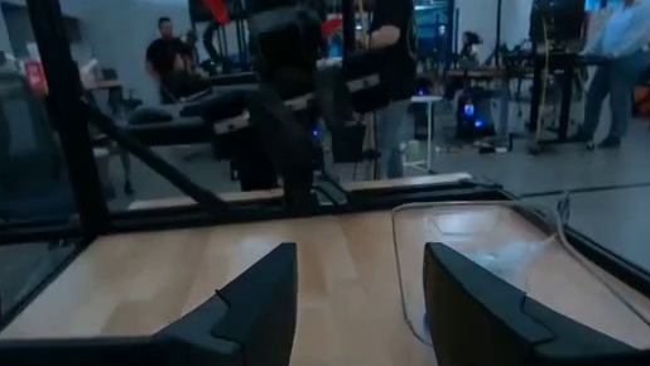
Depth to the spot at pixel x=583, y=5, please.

3.64 m

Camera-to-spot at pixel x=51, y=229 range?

0.70 m

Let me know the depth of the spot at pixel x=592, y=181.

3.34 m

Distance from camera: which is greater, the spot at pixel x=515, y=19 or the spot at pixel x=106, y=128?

the spot at pixel x=515, y=19

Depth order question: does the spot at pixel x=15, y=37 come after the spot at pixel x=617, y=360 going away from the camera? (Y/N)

Y

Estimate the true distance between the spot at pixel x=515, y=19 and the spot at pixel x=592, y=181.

2.50 m

